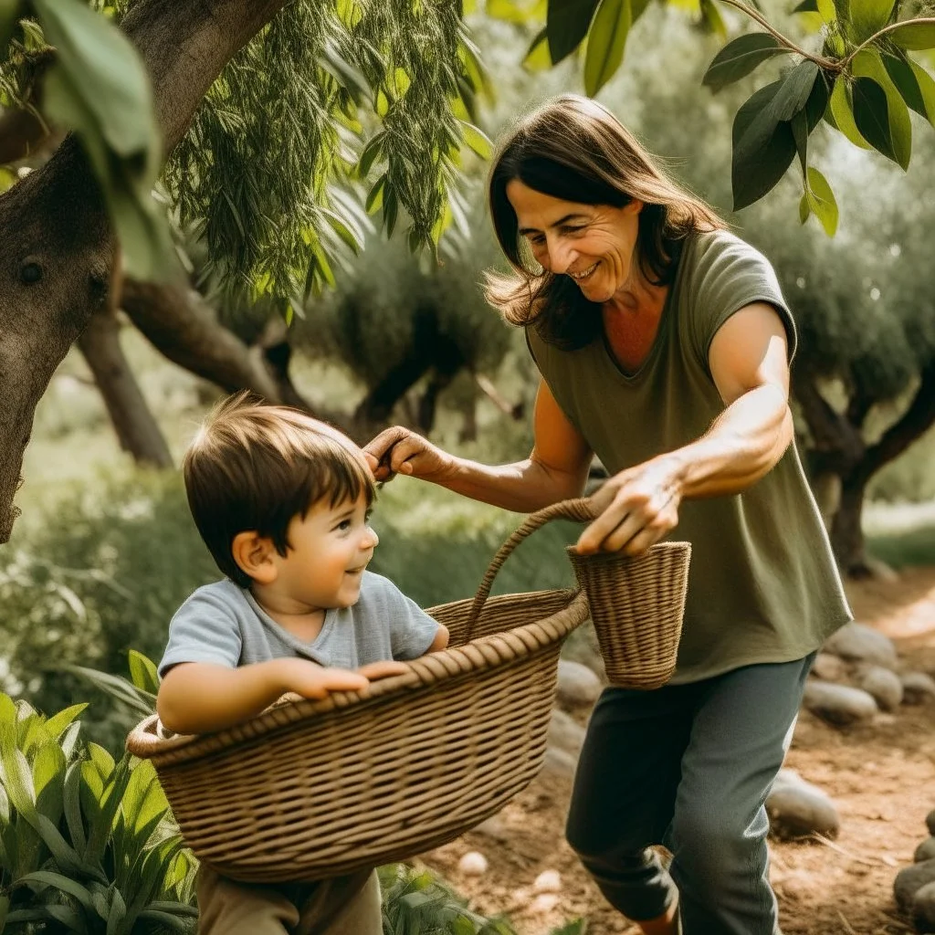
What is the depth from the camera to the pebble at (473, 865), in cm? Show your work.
Opposite edges: (457, 864), (488, 863)
Physical size across the view: about 9.3 cm
Size in the image = sqrt((488 - 457)^2 + (864 - 863)^2) = 31 px
Focal length: about 1180 px
Depth = focal length * physical size / size in the image = 1180 * 9.3 / 31 = 354.0 cm
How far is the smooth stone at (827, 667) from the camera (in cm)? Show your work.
Opposite edges: (811, 667), (847, 667)
Physical size across the view: about 18.4 cm
Size in the image = 847 - 811 = 36 px
Depth = focal length * physical size / size in the image = 1180 * 18.4 / 36 = 603.1 cm
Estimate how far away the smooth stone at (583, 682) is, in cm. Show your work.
Opposite edges: (556, 684), (602, 684)
Physical size across the view: about 19.6 cm
Size in the image = 602 - 556 = 46 px
Depth = focal length * physical size / size in the image = 1180 * 19.6 / 46 = 502.8 cm
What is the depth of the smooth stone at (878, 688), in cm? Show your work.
Opposite edges: (860, 665), (899, 706)
Physical size across the view: about 27.4 cm
Size in the image = sqrt((899 - 860)^2 + (706 - 665)^2) = 57 px
Depth = focal length * physical size / size in the image = 1180 * 27.4 / 57 = 567.2 cm
